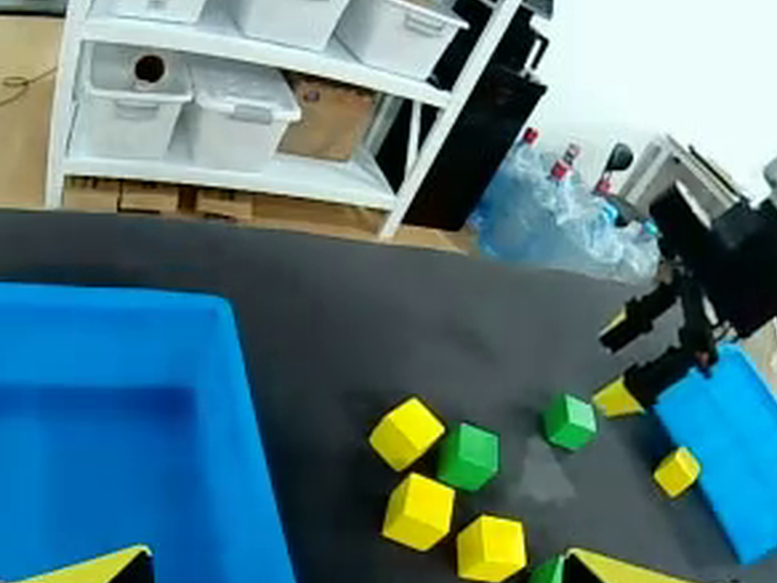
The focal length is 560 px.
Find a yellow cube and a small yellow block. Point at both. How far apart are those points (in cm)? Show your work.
Yellow cube: at (403, 435), depth ≈ 34.1 cm
Small yellow block: at (421, 501), depth ≈ 30.8 cm
Offset in the image plane ≈ 3.5 cm
Depth offset = 34.1 - 30.8 = 3.3 cm
Straight-line distance = √(offset in the image plane² + depth offset²) = √(3.5² + 3.3²) = 4.8 cm
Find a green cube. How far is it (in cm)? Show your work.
Pixel: (469, 461)
Edges: (459, 489), (479, 428)
Size in pixels = √((479 - 459)² + (489 - 428)²) = 64 px
True size ≈ 4.2 cm
Distance = focal length · true size / size in pixels = 560 · 4.2 / 64 = 36.8 cm
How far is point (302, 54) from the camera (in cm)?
129.5
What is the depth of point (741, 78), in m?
2.175
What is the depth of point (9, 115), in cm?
151.6
